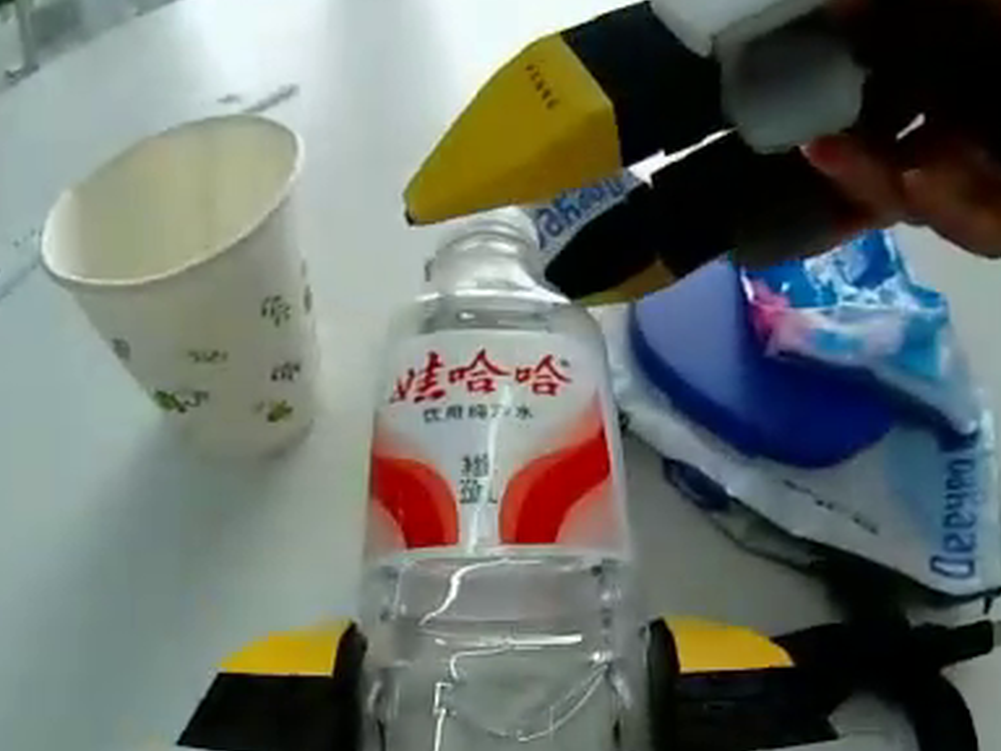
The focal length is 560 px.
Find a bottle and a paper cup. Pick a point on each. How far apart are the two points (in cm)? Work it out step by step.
Bottle: pixel (501, 616), depth ≈ 8.6 cm
Paper cup: pixel (170, 246), depth ≈ 13.6 cm
Difference in the image plane ≈ 12.3 cm
Depth difference = 13.6 - 8.6 = 5.0 cm
Total distance = √(difference in the image plane² + depth difference²) = √(12.3² + 5.0²) = 13.3 cm
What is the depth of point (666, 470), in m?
0.156
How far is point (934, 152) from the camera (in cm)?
8.7
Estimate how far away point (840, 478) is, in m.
0.147
